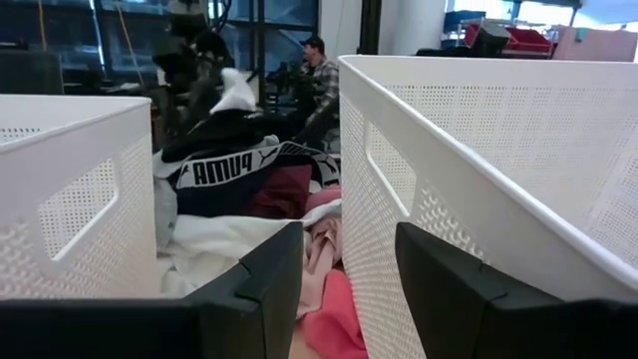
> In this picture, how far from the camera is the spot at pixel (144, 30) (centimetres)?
~362.6 centimeters.
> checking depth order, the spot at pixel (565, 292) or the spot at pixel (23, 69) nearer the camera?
The spot at pixel (565, 292).
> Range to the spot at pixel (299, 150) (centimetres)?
~46.3 centimeters.
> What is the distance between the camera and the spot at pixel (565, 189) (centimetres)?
~36.6 centimeters.
